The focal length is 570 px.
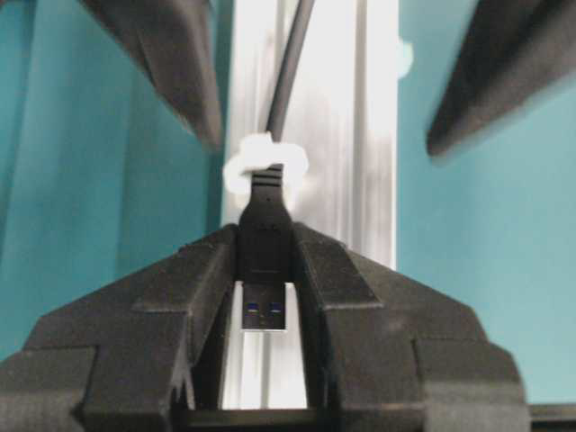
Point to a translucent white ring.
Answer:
[263, 162]

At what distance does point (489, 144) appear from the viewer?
0.221m

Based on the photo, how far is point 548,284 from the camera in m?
0.212

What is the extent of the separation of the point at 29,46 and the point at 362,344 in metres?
0.212

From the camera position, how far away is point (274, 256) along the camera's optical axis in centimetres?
15.6

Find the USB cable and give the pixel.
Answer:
(286,81)

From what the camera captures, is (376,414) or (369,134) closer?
(376,414)

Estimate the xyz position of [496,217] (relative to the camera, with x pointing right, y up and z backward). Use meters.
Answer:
(0.083, -0.002, -0.217)

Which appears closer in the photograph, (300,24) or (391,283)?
(391,283)

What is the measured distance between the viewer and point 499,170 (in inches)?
8.64

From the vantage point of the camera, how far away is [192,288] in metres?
0.098

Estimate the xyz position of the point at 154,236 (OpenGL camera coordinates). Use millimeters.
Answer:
(-47, -9, -220)

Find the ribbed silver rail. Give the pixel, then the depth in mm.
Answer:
(360, 135), 209 mm

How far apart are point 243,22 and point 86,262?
0.109 meters

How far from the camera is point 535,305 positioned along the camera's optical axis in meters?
0.211

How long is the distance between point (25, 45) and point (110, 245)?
92 mm

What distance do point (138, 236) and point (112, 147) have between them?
0.037m

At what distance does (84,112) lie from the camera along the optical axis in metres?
0.229

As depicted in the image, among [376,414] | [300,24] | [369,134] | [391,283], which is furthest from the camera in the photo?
[369,134]

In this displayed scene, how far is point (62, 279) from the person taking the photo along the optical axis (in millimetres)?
219
